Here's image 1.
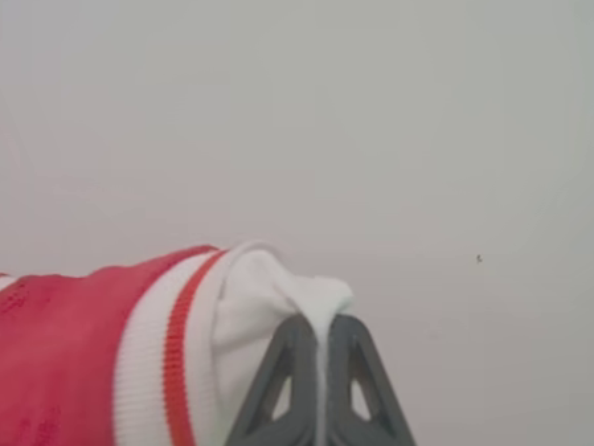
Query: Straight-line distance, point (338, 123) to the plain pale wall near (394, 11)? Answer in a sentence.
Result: distance from point (338, 123) to the plain pale wall near (394, 11) is roughly 5.6cm
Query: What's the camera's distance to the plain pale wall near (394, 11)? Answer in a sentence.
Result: The plain pale wall near (394, 11) appears at a camera distance of 28.8cm.
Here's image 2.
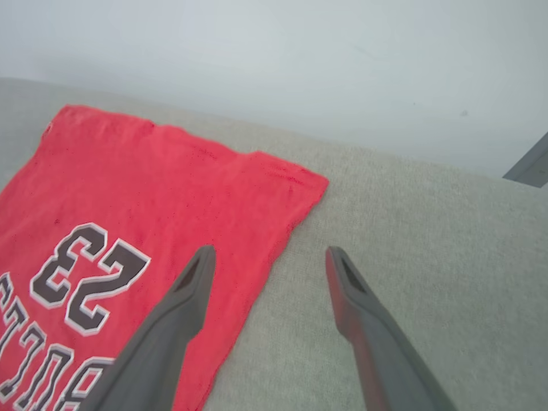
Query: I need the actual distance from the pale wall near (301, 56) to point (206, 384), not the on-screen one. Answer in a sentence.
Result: The straight-line distance between the pale wall near (301, 56) and point (206, 384) is 35.0cm.
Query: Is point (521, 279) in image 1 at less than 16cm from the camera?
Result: No.
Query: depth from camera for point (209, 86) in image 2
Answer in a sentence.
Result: The camera sees point (209, 86) in image 2 at a depth of 43.0cm.
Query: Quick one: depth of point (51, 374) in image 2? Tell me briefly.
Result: Point (51, 374) in image 2 sits 21.2cm from the camera.
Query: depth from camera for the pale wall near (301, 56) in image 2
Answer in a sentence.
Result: The distance between the camera and the pale wall near (301, 56) in image 2 comes out to 33.8cm.
